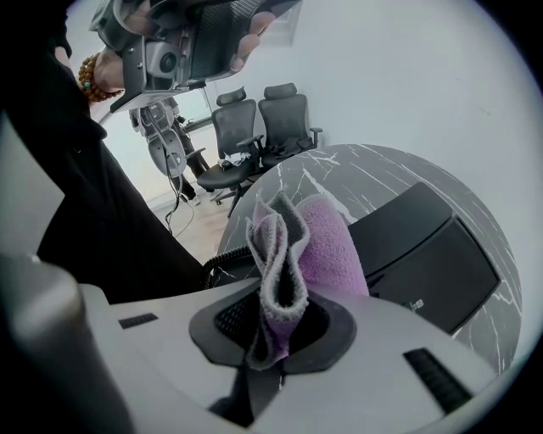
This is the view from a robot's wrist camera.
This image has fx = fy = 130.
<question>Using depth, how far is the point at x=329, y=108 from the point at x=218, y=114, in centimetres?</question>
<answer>~108.3 cm.</answer>
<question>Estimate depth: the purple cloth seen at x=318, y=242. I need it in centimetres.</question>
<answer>~10.1 cm.</answer>
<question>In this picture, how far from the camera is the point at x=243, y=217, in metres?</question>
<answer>~0.239 m.</answer>
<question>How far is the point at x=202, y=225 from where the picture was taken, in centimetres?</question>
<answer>~132.1 cm.</answer>
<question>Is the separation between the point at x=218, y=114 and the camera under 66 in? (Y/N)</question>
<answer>Y.</answer>
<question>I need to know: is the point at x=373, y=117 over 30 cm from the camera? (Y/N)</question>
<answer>Y.</answer>
